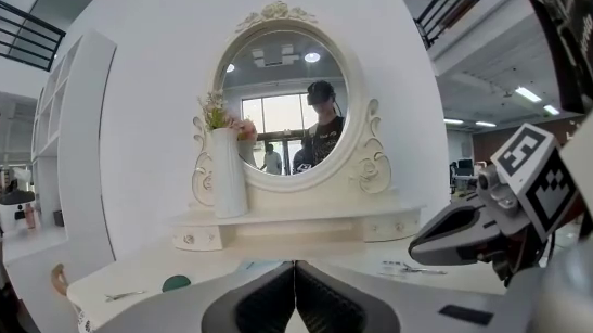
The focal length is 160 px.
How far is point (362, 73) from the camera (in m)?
0.468
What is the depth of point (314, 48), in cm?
49.6
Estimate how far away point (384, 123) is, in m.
0.489
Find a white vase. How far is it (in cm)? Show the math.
Position in the image: (227, 173)
Opposite edges: (213, 174), (243, 171)
Size in the image = sqrt((243 - 213)**2 + (174 - 171)**2) = 30 px
Real size ~ 8.2 cm
Depth = focal length * real size / size in the image = 160 * 8.2 / 30 = 43.7 cm
